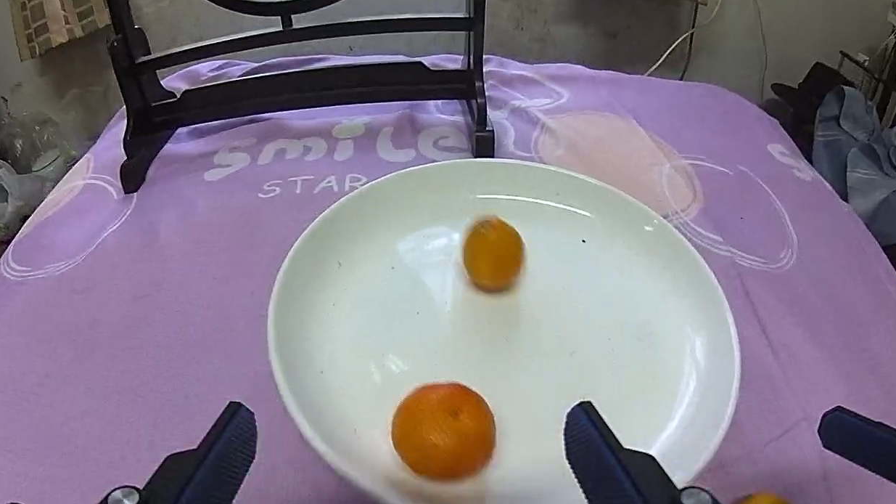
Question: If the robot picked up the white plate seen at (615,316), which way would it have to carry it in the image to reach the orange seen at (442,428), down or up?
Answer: Down

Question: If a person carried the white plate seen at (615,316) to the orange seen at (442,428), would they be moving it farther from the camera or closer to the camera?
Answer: Closer

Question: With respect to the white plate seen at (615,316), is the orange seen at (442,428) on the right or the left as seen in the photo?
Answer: Left

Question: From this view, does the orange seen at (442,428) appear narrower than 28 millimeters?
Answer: No

